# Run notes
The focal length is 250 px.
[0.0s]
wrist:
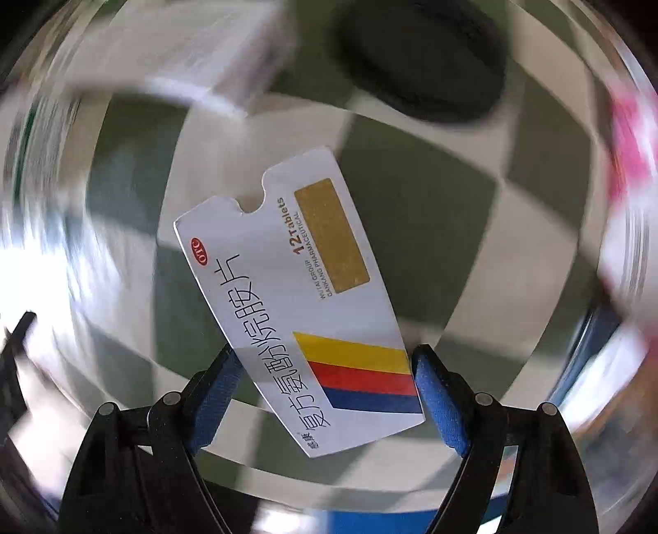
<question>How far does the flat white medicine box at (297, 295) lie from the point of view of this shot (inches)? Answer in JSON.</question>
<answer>{"answer_in": 4}</answer>
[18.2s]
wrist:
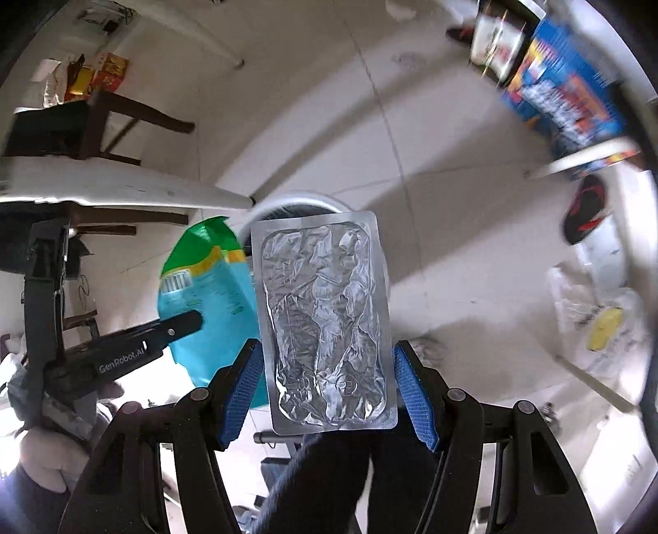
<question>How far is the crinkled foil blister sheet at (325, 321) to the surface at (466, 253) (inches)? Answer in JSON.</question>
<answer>{"answer_in": 20}</answer>
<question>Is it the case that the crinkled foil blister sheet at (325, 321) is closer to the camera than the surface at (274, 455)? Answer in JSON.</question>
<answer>{"answer": true}</answer>
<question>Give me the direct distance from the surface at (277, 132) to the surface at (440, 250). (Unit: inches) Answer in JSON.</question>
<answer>{"answer_in": 20}</answer>
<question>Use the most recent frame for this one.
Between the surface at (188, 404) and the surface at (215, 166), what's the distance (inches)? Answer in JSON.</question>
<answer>{"answer_in": 31}</answer>
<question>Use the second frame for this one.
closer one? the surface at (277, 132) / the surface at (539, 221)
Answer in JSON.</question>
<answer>{"answer": "surface at (539, 221)"}</answer>
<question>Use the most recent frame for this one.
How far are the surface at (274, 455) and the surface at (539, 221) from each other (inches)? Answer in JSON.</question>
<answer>{"answer_in": 41}</answer>
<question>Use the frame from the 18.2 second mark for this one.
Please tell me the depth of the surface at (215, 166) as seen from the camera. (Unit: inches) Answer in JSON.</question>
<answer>{"answer_in": 27}</answer>
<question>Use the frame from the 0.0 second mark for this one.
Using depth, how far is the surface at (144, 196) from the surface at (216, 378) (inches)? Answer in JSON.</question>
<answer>{"answer_in": 4}</answer>
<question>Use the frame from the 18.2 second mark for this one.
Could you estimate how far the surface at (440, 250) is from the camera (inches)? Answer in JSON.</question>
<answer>{"answer_in": 20}</answer>
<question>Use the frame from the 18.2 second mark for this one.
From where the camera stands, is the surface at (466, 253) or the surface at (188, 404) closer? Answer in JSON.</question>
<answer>{"answer": "surface at (188, 404)"}</answer>
